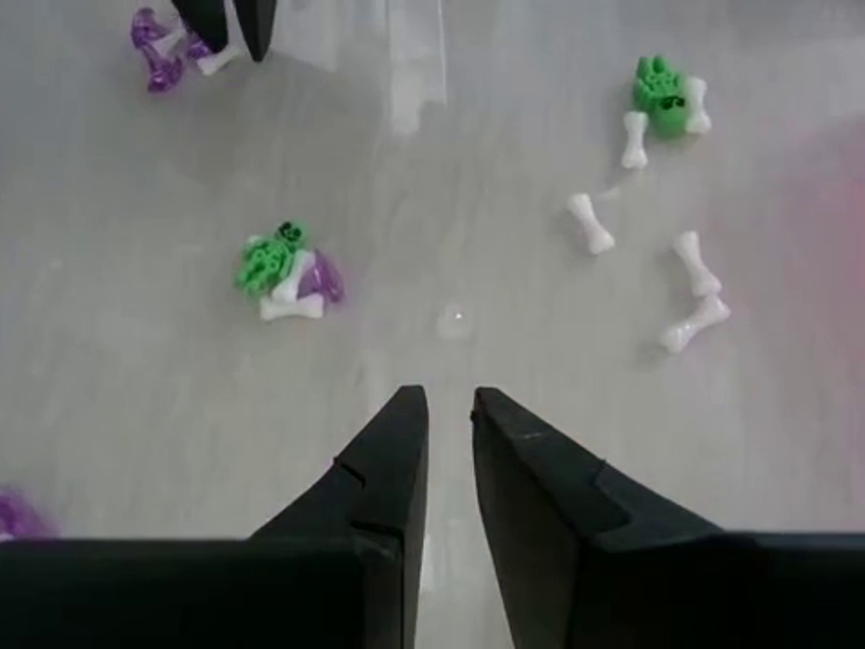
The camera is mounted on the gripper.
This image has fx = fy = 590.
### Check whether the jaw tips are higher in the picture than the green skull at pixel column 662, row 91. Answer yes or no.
No.

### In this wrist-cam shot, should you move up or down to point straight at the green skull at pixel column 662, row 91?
up

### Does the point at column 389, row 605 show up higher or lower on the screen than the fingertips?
Lower.

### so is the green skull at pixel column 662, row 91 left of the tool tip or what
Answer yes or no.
No.

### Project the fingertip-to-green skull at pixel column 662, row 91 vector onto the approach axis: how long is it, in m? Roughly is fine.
0.14

